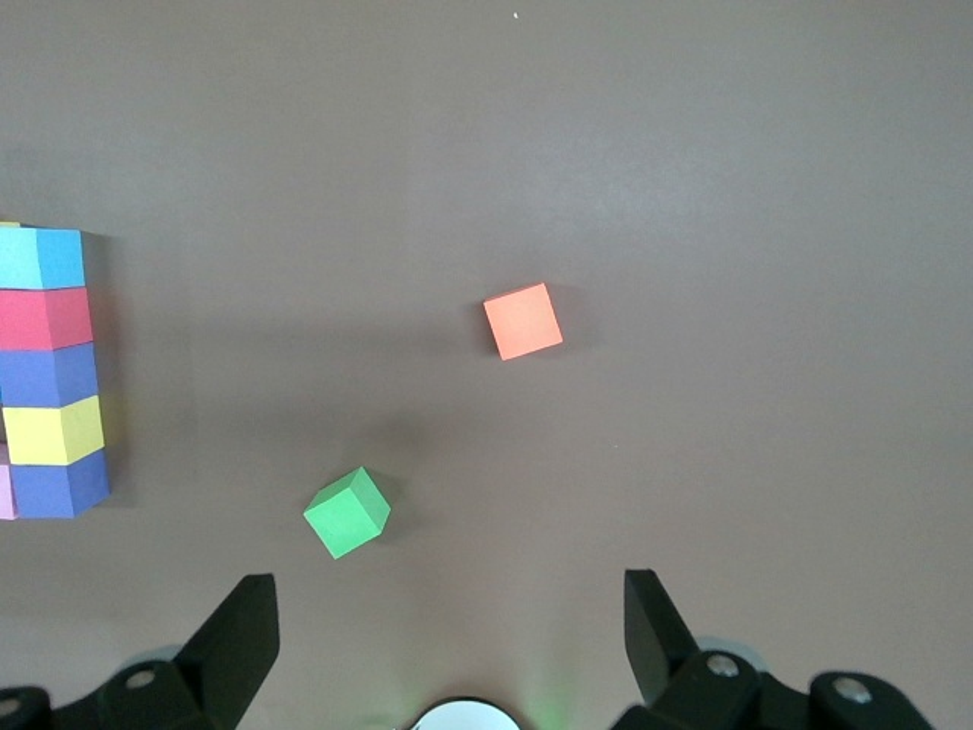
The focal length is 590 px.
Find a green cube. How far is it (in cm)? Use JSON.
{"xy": [350, 510], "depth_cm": 61.2}
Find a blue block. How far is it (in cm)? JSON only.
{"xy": [38, 257], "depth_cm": 56.7}
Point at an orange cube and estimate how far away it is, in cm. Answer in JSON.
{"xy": [522, 318], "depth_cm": 56.9}
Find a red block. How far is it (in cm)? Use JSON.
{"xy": [38, 320], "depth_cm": 57.8}
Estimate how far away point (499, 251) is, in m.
0.614
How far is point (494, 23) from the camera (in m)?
0.570
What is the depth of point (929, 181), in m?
0.589
